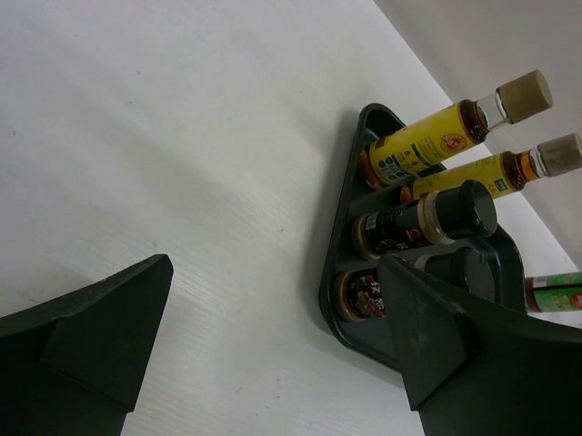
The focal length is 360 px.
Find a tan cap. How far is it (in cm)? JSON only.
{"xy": [526, 95], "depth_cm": 23.6}
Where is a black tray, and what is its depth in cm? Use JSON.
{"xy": [368, 336], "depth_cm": 28.8}
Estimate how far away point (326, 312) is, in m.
0.244
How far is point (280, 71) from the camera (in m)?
0.306
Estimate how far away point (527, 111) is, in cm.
24.0
